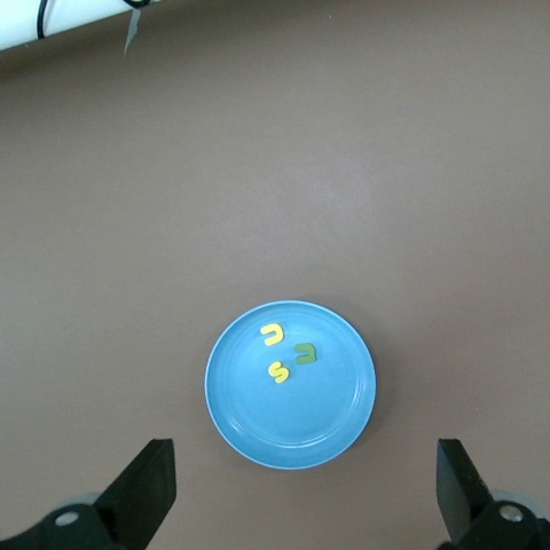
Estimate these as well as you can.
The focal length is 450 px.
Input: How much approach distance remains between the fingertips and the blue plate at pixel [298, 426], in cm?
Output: 35.3 centimetres
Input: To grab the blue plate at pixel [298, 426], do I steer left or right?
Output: left
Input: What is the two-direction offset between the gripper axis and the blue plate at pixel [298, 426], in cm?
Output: 3.5 centimetres left, 14.4 centimetres down
